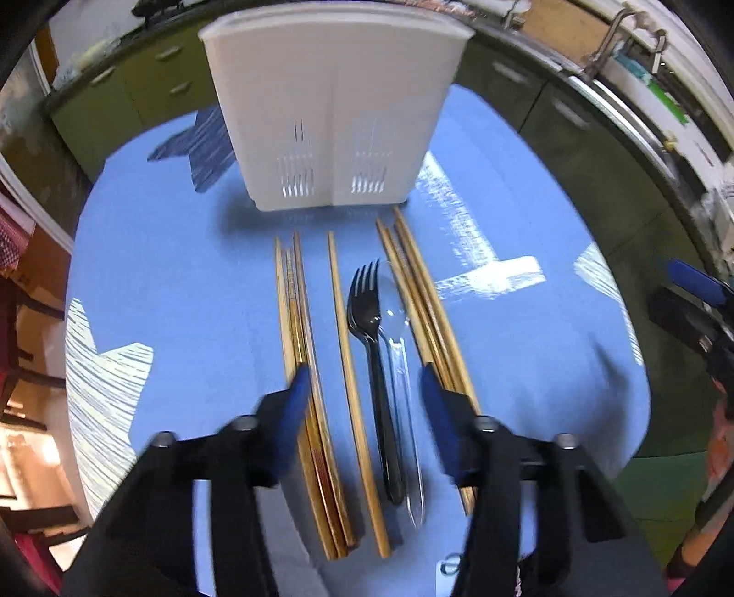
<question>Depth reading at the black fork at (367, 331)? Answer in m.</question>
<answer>0.190</answer>
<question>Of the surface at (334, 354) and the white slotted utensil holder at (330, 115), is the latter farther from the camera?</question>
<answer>no</answer>
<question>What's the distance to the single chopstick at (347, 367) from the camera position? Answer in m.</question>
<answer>0.179</answer>
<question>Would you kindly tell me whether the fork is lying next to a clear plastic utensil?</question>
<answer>Yes, it is.</answer>
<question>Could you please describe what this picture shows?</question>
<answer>A robot gripper is over a table with a blue patterned cloth, where thin wooden sticks, a black fork and a clear plastic utensil lie in front of a white slotted container, with kitchen cabinets in the background.</answer>
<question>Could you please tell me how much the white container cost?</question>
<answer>I can't tell its price from a photo.</answer>
